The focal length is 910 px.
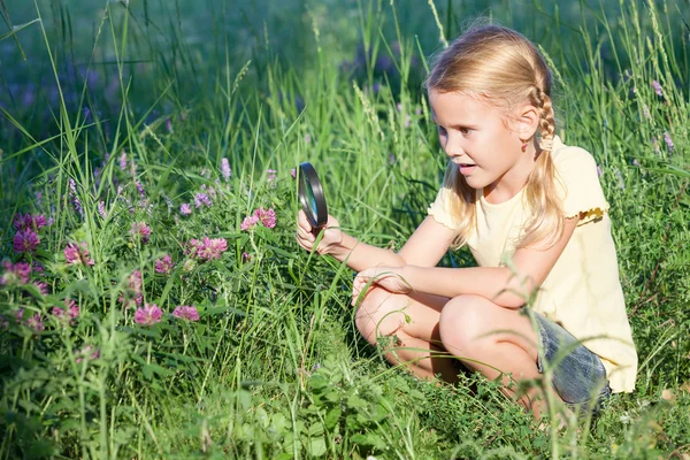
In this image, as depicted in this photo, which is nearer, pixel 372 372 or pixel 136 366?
pixel 136 366

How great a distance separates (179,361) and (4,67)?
15.2ft

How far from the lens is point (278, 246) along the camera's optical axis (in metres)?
2.71

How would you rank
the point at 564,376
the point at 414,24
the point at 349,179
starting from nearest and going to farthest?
1. the point at 564,376
2. the point at 349,179
3. the point at 414,24

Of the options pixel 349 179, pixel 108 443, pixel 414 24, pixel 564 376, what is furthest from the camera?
pixel 414 24

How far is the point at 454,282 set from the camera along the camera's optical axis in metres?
2.61

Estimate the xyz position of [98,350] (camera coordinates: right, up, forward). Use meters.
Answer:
(-0.55, -0.27, 2.02)

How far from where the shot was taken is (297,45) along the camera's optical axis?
557 cm

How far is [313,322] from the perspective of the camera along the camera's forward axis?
8.64 feet

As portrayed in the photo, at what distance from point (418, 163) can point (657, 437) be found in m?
1.70

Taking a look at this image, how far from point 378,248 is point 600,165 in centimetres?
97

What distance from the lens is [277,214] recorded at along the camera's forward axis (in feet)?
9.20

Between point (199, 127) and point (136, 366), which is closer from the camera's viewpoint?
point (136, 366)

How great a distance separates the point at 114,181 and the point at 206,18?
17.4ft

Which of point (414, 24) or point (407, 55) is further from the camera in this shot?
point (414, 24)

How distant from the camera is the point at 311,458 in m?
2.20

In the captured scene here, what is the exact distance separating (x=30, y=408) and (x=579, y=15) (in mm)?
5521

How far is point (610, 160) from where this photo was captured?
3.29 m

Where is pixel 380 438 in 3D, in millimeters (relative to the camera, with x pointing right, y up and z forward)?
(84, -502, 2186)

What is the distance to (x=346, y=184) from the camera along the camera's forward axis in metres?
3.77

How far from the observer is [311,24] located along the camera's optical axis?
6242 mm

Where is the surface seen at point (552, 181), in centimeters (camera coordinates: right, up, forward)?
(59, 14, 259)

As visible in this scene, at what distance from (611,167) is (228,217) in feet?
4.32
